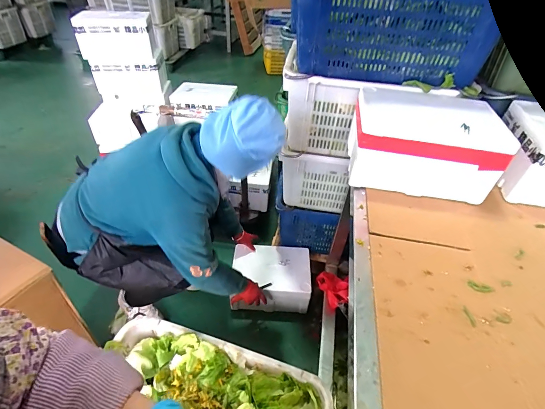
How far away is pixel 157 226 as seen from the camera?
835mm

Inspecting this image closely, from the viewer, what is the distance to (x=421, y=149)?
0.754 meters

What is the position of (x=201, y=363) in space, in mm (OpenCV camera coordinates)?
(-205, 462, 896)

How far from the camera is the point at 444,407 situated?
47.0 centimetres

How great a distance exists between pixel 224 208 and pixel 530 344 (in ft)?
3.142

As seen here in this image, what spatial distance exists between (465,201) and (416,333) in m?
0.440

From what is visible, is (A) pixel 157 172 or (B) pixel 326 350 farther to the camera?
(B) pixel 326 350

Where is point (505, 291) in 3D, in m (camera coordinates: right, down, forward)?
(0.474, 0.176, 0.629)

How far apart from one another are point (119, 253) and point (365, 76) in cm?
90.5

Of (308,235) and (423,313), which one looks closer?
(423,313)

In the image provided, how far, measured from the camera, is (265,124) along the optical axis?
2.410 feet

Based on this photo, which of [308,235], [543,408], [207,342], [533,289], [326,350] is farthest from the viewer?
[308,235]

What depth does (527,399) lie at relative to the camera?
0.481 metres

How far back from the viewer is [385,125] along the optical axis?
0.767 meters

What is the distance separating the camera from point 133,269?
1002 mm

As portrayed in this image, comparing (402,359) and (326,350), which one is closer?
(402,359)

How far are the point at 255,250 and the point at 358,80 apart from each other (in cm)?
80.4

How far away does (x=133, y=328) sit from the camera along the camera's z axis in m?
0.957

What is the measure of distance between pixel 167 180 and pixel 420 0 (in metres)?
0.795

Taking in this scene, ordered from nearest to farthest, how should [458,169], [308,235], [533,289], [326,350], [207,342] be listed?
[533,289] < [458,169] < [207,342] < [326,350] < [308,235]

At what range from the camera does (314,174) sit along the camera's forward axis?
3.781ft

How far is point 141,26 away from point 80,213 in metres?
0.976

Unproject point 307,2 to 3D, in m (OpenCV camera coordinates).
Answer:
(0.092, -0.537, 0.821)
